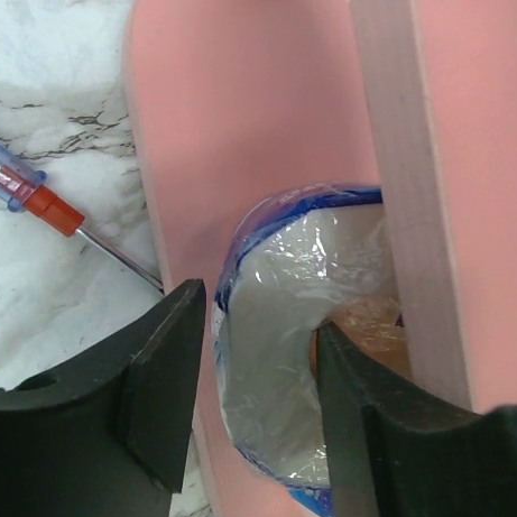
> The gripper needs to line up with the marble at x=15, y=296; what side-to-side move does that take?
0.120 m to the left.
